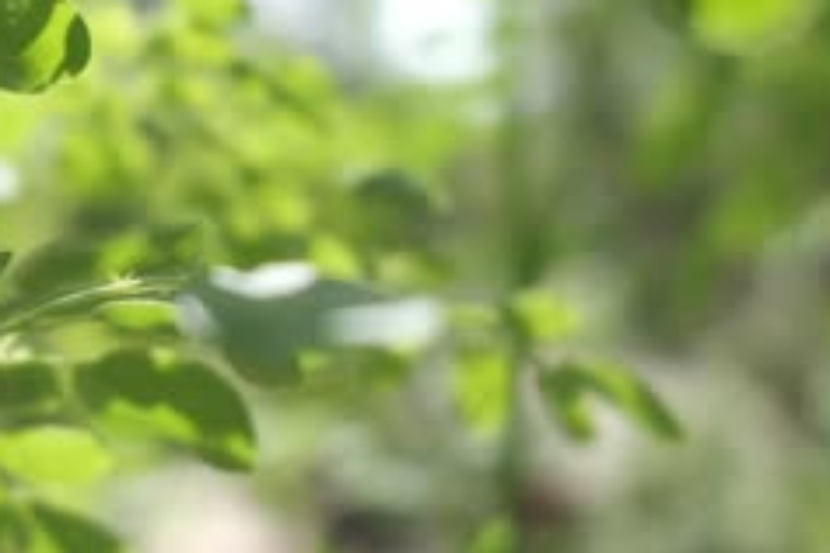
What's the distance from my viewpoint to the green leaf @ (295, 320) in cm? No need to be exact.
Answer: ~22 cm
Less than 50 cm between the lens and the point at (215, 309)?
Answer: yes
Would you say the point at (215, 428) lies more than 60 cm from where the camera is?
Answer: no
Estimate the true distance between the point at (215, 428) and the green leaf @ (295, 320). Use cm. No need to be exact.
Answer: ~8 cm
